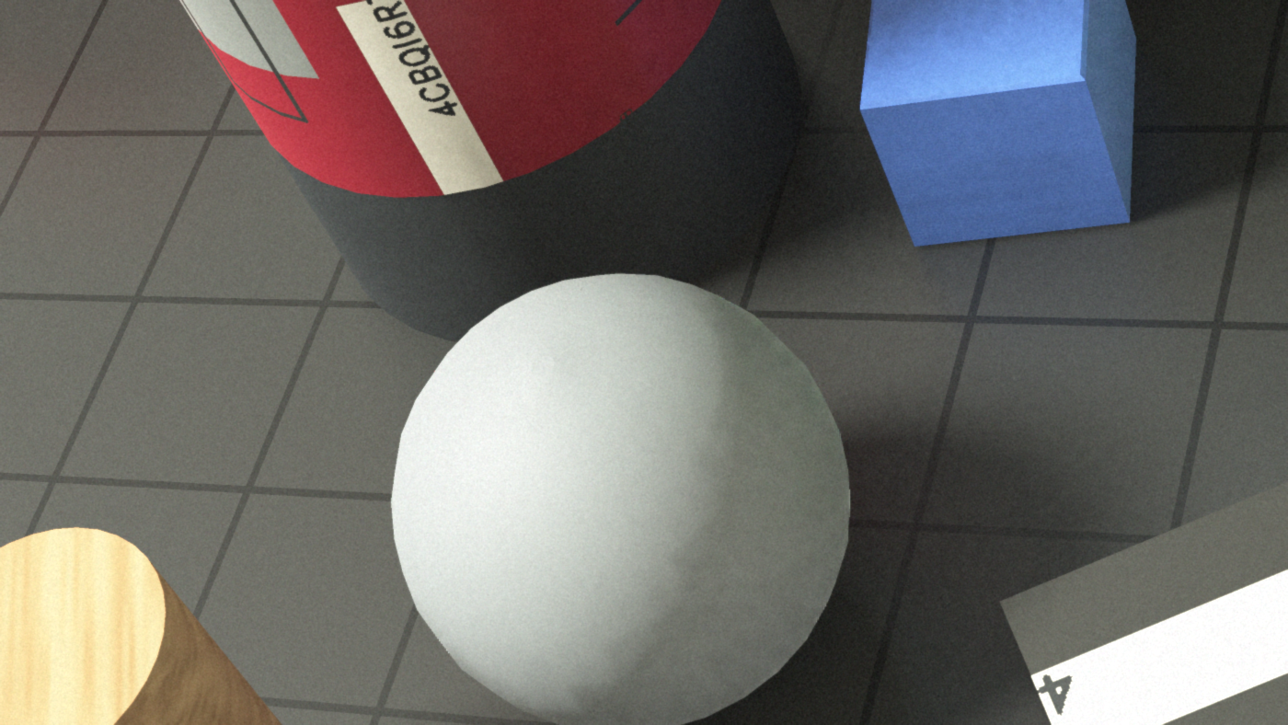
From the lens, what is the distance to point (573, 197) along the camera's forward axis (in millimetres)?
474

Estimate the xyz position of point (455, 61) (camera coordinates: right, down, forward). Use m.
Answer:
(-0.029, -0.046, 0.448)

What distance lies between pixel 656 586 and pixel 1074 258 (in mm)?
112

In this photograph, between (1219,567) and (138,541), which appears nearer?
(1219,567)

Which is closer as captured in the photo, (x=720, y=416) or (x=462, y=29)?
(x=720, y=416)

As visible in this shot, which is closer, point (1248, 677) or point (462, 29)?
point (1248, 677)

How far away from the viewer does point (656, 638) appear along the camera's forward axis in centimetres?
40.1

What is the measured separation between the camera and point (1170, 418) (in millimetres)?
448

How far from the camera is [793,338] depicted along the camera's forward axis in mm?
483

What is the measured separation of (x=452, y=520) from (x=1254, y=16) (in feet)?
0.573

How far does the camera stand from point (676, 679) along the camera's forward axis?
0.407 m

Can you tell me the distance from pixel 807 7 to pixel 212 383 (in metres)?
0.126

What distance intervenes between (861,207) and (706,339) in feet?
0.306

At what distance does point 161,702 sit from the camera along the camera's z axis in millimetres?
393

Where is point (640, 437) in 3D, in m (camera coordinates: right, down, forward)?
(0.000, 0.010, 0.398)

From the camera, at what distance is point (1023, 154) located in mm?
463

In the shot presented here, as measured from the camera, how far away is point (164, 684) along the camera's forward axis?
1.290 ft

